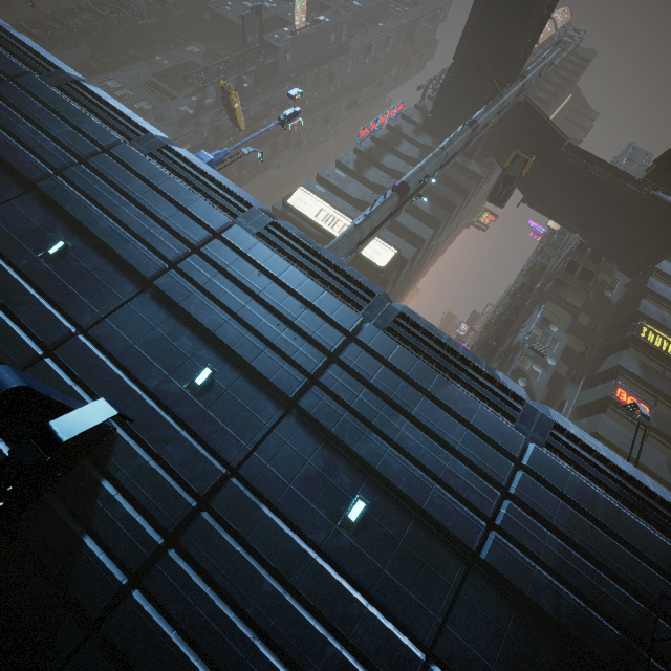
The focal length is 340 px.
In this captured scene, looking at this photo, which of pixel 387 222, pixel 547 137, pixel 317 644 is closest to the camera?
pixel 317 644

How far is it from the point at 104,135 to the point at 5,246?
581 cm

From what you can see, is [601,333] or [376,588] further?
[601,333]

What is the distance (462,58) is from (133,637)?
4028 centimetres

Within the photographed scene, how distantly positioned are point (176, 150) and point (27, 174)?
17.0 feet

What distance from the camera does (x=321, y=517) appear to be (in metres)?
8.38

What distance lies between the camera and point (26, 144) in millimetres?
12414

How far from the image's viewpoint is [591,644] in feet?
25.5

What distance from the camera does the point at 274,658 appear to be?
6941mm

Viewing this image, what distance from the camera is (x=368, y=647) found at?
719 centimetres

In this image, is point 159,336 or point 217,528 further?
point 159,336

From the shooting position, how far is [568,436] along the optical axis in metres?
10.7

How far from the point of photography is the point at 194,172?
13570 millimetres

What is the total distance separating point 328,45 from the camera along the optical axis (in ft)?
151

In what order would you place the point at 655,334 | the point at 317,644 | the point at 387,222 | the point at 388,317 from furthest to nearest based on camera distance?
the point at 655,334, the point at 387,222, the point at 388,317, the point at 317,644

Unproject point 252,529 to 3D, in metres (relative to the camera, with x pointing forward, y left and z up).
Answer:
(7.88, 1.96, -4.57)

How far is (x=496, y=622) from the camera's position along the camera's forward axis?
25.8 ft

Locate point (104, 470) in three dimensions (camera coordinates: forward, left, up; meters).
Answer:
(8.09, 5.57, -3.25)

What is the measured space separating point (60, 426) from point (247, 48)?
5031 centimetres

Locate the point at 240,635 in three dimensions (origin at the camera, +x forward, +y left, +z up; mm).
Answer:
(7000, 1980, -6267)

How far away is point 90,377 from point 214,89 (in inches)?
1709

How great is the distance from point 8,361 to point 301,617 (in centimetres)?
969
